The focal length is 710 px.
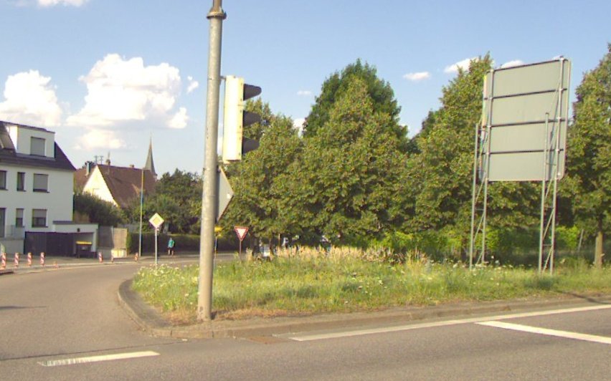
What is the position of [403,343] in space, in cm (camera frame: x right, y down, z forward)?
(115, 181, 908)

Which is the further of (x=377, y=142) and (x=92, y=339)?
(x=377, y=142)

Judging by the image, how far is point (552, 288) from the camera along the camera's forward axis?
49.5 feet

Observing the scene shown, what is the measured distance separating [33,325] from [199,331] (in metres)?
2.71

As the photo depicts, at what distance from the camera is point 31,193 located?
56397 millimetres

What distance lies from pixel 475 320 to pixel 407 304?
112 cm

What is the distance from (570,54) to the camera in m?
18.8

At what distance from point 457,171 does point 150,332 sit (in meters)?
24.5

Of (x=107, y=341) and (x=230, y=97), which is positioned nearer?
(x=107, y=341)

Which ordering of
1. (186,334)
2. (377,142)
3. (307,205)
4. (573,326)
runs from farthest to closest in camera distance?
(307,205) → (377,142) → (573,326) → (186,334)

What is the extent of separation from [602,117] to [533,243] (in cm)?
1136

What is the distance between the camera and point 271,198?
1595 inches

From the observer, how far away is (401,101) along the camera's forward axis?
55.2 metres

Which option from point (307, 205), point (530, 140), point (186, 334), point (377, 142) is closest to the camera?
point (186, 334)

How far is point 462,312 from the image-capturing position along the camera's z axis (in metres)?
12.3

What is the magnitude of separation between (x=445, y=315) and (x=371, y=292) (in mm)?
1207

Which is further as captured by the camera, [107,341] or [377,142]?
[377,142]

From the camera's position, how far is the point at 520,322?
11.3 m

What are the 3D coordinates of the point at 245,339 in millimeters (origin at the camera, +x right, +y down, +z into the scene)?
(-760, 1810, 8940)

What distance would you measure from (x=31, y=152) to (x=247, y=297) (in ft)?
165

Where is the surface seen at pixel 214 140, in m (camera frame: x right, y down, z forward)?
(-1.29, -0.68, 9.89)

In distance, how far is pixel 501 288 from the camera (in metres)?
14.1

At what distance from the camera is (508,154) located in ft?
64.9
